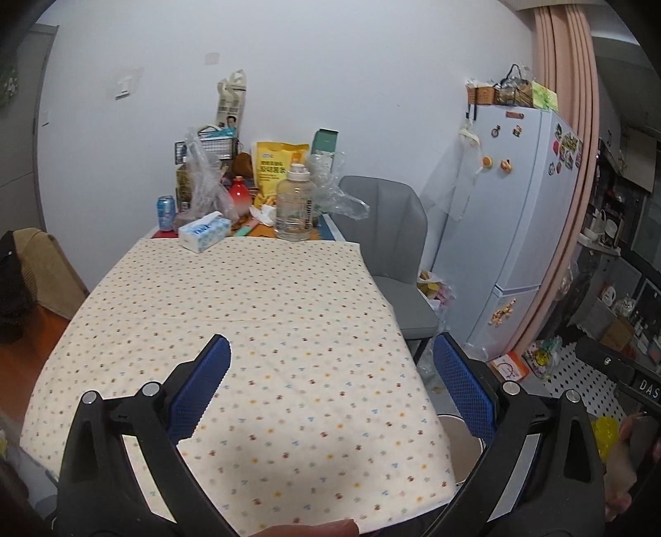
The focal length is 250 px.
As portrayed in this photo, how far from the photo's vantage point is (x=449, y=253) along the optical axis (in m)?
1.350

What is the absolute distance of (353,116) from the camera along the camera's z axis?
1.036 m

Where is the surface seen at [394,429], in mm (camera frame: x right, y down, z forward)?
(87, 223, 285)

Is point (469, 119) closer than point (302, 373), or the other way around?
point (302, 373)

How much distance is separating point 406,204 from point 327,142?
0.473 m

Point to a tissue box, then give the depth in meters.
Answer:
[205,232], 0.625 meters

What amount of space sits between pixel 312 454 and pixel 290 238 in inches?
23.72

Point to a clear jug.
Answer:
(294,207)

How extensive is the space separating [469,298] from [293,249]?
990mm

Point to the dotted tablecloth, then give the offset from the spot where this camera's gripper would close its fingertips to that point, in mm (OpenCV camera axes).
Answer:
(248, 331), offset (-142, 80, 286)

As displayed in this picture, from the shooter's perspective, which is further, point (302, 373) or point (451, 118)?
point (451, 118)

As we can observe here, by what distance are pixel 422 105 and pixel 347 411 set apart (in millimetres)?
1328

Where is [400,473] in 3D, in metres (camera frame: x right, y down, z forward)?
(0.087, 0.255, 0.225)

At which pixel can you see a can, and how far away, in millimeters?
[165, 213], 694 millimeters

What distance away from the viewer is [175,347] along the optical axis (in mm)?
349

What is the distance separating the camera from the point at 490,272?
1.055 metres

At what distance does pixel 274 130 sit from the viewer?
3.298 ft

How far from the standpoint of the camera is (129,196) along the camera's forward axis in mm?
972

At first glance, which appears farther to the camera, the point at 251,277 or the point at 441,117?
the point at 441,117

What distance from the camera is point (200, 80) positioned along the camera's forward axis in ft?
2.657

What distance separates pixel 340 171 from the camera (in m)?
1.149
